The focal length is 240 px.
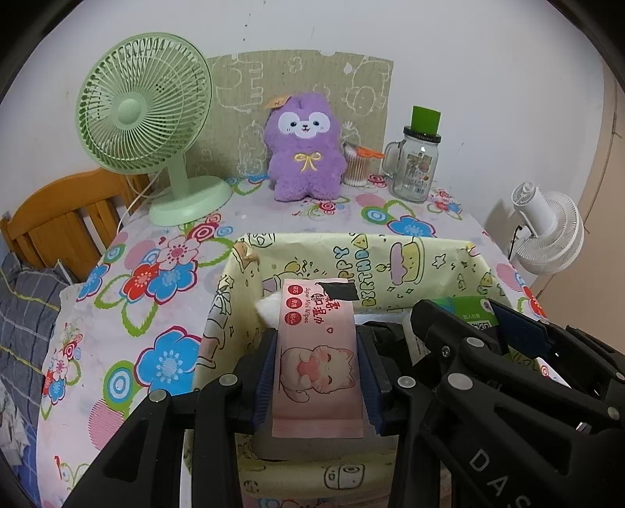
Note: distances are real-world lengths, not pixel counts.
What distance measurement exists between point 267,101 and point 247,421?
0.517 m

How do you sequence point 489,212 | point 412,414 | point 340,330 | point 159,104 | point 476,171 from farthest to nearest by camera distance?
point 489,212 → point 476,171 → point 159,104 → point 340,330 → point 412,414

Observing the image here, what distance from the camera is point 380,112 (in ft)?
1.395

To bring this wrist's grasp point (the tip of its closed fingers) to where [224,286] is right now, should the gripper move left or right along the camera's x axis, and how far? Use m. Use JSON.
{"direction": "left", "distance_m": 0.053}

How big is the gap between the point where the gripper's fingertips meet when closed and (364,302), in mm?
90

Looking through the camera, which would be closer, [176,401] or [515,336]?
[176,401]

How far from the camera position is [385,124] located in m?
0.443

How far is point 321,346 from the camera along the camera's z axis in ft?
0.367

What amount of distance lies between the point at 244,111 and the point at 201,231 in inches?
10.81

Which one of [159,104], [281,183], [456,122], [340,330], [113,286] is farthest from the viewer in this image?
[456,122]

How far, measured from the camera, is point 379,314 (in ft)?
0.714

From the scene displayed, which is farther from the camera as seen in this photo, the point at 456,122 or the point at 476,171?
the point at 476,171

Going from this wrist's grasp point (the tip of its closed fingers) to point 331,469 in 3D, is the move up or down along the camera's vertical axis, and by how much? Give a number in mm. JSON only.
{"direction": "down", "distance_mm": 43}

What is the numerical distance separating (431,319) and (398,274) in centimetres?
9.7

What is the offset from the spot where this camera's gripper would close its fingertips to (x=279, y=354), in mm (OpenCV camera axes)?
(-16, 3, -22)

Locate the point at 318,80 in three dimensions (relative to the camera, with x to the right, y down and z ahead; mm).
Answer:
(8, -386, 368)

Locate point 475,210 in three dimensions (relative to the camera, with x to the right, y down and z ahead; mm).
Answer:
(512, -201, 623)

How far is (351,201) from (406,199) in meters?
0.114

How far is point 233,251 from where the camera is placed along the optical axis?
153mm

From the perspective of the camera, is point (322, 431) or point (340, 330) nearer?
point (322, 431)

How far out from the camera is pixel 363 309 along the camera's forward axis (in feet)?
0.701

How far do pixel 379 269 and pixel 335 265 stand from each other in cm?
3.6

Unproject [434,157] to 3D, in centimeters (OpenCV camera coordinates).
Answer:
(21.9, -21.2, 36.6)

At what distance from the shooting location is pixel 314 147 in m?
0.364

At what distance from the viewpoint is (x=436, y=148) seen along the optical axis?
1.172 feet

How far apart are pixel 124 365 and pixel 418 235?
42.8cm

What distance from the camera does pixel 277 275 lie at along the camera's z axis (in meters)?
0.188
